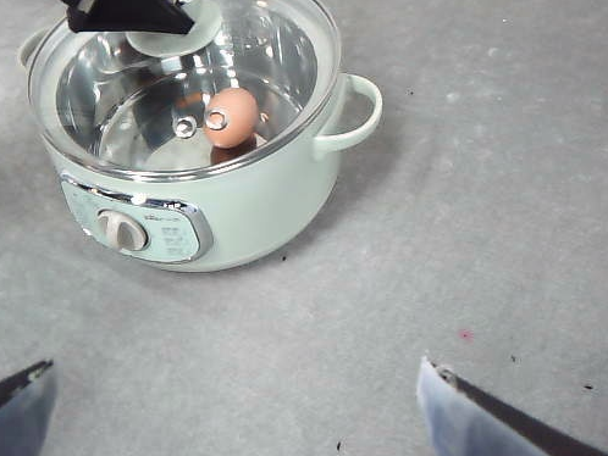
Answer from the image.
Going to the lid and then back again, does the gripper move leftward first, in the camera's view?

Yes.

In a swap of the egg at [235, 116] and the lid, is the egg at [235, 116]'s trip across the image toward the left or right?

Left.

